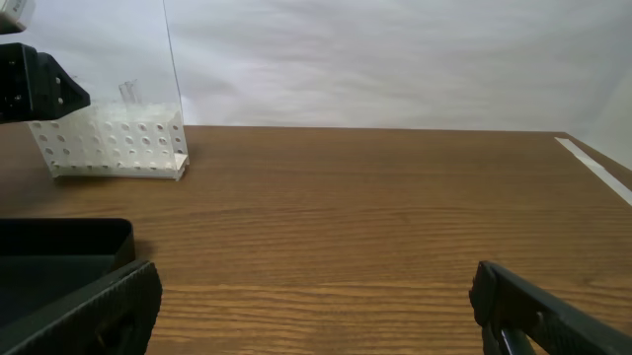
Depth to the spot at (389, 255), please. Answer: Approx. 34.8 centimeters.
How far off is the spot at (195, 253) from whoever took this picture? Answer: Approx. 33.8 centimeters.
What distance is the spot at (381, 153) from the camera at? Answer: Approx. 55.4 centimeters.
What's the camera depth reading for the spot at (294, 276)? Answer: Approx. 31.8 centimeters.
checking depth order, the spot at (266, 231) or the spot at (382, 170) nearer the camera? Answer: The spot at (266, 231).
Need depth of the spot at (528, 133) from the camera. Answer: Approx. 66.1 centimeters.
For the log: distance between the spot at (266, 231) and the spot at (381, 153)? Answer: Approx. 27.0 centimeters.
